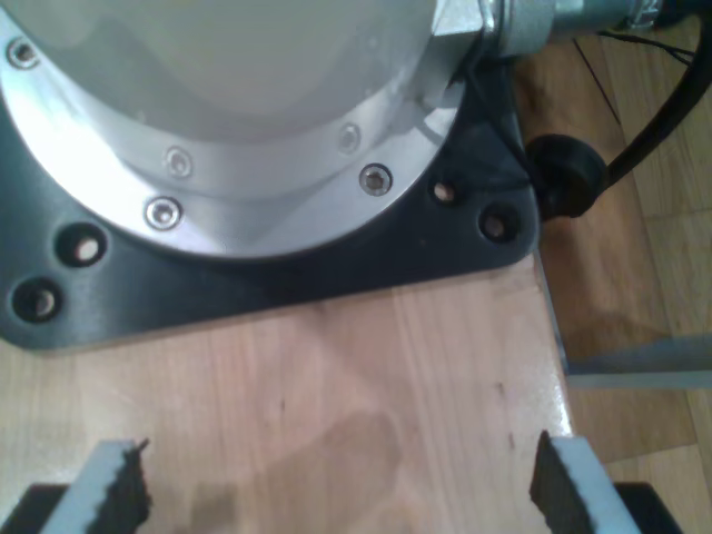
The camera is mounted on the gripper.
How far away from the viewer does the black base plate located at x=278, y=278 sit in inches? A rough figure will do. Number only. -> 6
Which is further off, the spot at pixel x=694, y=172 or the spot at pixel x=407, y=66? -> spot at pixel x=694, y=172
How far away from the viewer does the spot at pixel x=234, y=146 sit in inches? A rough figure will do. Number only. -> 4
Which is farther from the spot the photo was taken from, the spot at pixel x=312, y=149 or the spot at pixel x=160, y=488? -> spot at pixel x=160, y=488
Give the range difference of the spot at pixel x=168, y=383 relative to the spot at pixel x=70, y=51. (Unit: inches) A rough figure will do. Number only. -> 4
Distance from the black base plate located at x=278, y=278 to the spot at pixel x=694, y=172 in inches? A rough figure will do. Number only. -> 45
